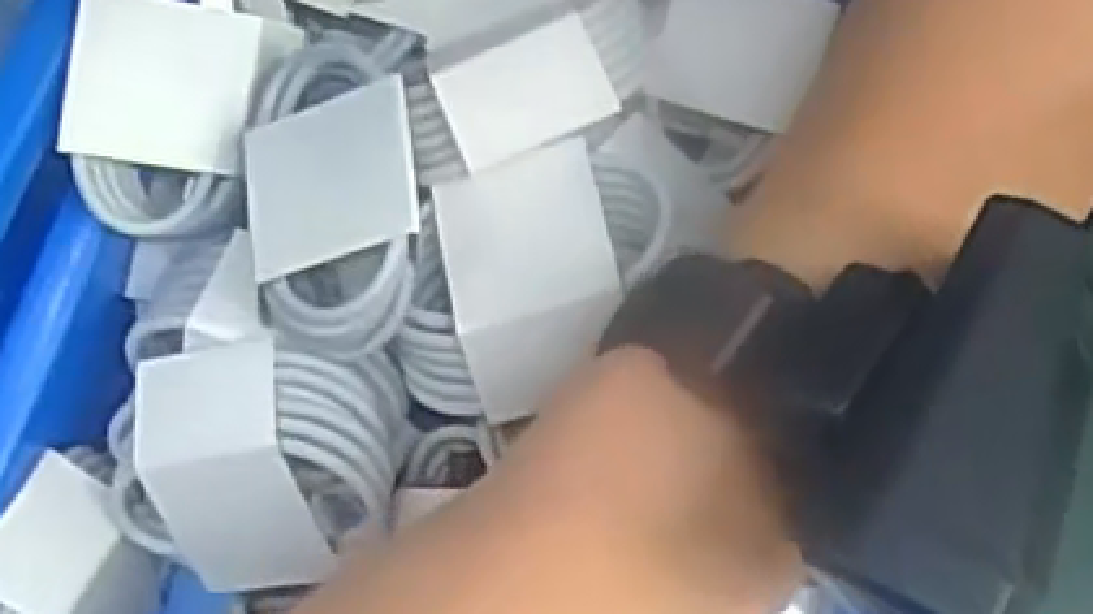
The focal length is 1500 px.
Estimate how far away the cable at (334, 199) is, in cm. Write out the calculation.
Edge pixels: (324, 99), (357, 360)
Physical size ≈ 5.5 cm
Size in pixels = √((357 - 324)² + (360 - 99)²) = 263 px
Depth = focal length · physical size / size in pixels = 1500 · 5.5 / 263 = 31.4 cm
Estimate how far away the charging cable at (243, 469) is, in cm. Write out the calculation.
Edge pixels: (191, 350), (261, 590)
Physical size ≈ 5.4 cm
Size in pixels = √((261 - 191)² + (590 - 350)²) = 250 px
Depth = focal length · physical size / size in pixels = 1500 · 5.4 / 250 = 32.4 cm
